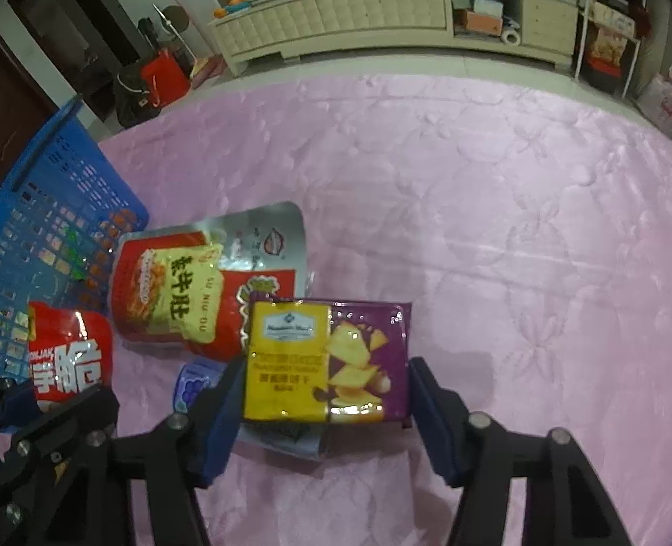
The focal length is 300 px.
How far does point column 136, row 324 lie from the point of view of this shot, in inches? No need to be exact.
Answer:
Around 6 inches.
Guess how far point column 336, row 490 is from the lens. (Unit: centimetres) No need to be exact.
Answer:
I'd estimate 11 centimetres.
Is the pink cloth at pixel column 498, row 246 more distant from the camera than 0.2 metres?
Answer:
no
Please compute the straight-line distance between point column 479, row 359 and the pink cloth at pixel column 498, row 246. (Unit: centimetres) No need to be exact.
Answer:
~6 centimetres
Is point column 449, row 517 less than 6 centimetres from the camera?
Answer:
no
